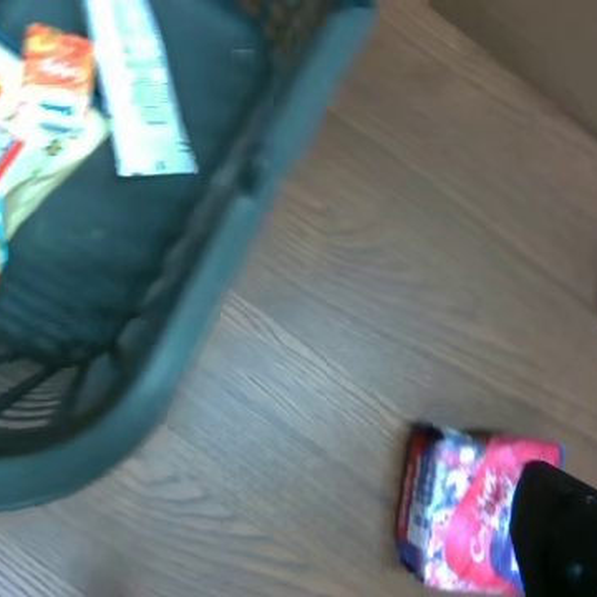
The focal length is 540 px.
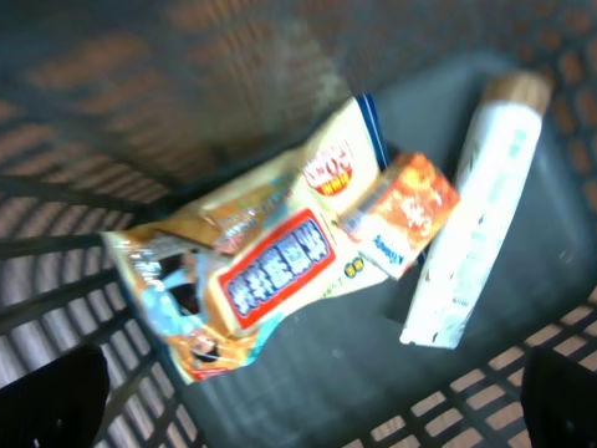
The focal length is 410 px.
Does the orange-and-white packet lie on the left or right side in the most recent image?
Right.
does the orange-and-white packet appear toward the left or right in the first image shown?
Left.
